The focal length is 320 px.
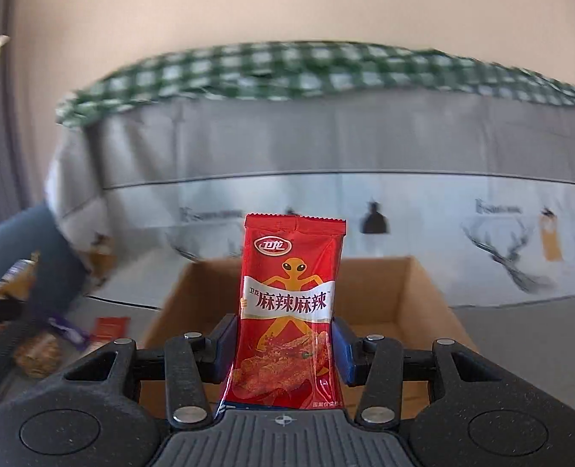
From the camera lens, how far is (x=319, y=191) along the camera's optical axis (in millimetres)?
607

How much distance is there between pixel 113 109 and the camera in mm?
550

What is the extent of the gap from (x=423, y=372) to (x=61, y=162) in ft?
2.32

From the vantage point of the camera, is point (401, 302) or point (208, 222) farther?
point (208, 222)

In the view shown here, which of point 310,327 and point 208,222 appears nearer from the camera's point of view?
point 310,327

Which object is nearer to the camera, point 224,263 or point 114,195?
point 224,263

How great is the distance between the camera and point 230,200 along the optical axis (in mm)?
618

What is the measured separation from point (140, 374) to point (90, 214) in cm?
57.4

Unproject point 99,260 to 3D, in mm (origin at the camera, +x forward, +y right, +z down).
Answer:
(573, -388, 51)

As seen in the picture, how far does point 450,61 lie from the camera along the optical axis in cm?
55.2

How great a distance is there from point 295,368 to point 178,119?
0.59 meters

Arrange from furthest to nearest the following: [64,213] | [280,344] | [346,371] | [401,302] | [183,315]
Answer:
[64,213] → [401,302] → [183,315] → [280,344] → [346,371]

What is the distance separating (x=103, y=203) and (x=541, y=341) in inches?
32.73

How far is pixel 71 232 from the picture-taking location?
1.625ft

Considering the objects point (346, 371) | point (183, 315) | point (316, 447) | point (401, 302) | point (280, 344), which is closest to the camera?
point (316, 447)

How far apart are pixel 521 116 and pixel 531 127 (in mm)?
38

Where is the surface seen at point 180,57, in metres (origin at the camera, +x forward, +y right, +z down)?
(0.582, -0.229, -0.382)

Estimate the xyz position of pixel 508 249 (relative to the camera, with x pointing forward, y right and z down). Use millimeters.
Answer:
(569, 481, 28)

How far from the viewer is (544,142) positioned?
1.857 feet

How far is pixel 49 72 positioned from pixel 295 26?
75.1cm

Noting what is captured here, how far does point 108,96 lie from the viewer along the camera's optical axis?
21.42 inches

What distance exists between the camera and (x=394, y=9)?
62.1 cm

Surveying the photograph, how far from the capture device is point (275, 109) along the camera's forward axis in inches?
22.85
